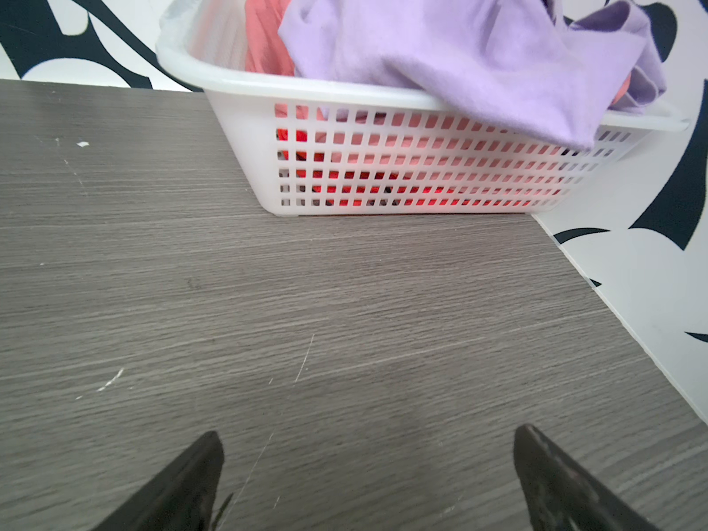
gripper to the white perforated plastic basket located at (240, 151): go left or go right? Answer in a sentence. I'm going with left.
side-to-side offset of the lavender cloth tee located at (448, 60) from fingertips
Tell me briefly. 43 mm right, approximately.
Along the approach axis only, how far from the fingertips to the white perforated plastic basket located at (240, 151)? Tell me briefly. About 130 mm.
Up or down, and how much, to bring the fingers in line with the white perforated plastic basket located at (240, 151) in the wrist camera picture? Tell me briefly. 65 mm up.
How far is the lavender cloth tee located at (448, 60) in front of your fingers, counting only the gripper's forward direction? Tell me briefly. About 130 mm.
